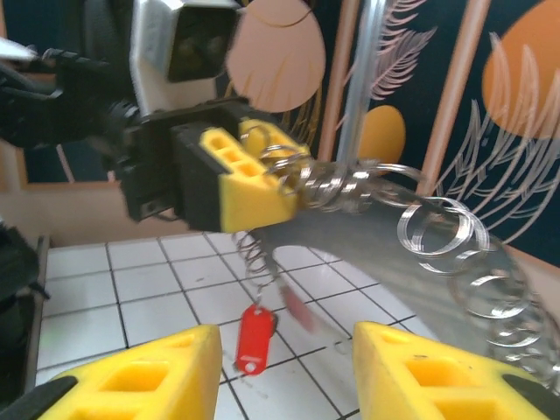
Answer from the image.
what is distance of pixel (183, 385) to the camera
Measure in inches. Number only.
2.5
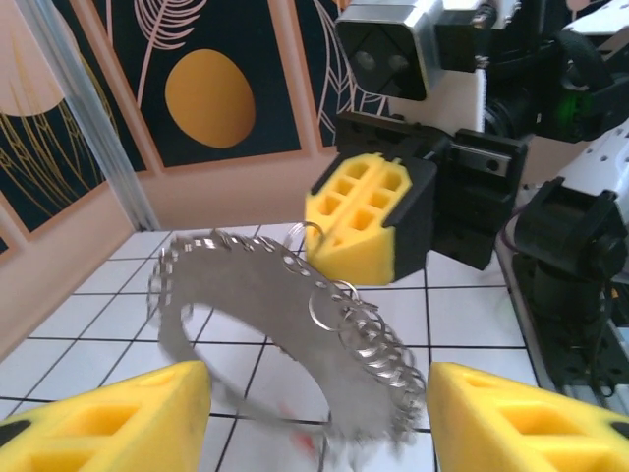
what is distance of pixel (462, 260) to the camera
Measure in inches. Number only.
8.4
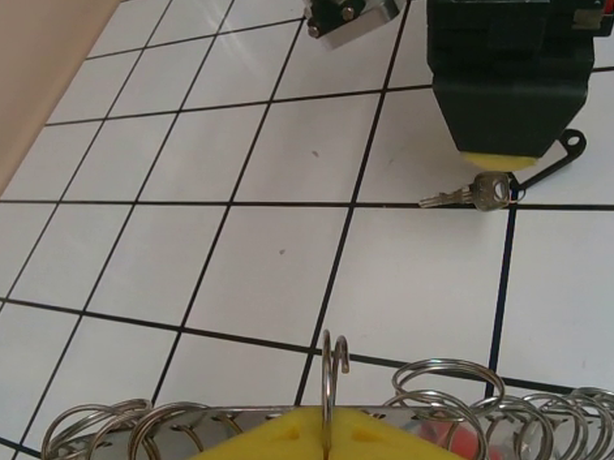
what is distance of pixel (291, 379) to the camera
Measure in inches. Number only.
11.5
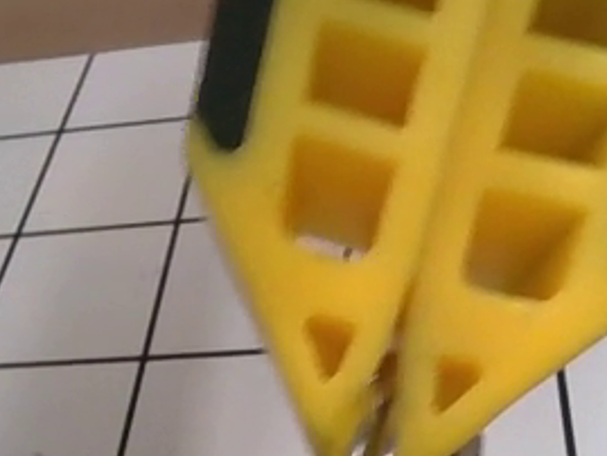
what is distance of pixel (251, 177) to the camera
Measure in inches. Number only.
3.6
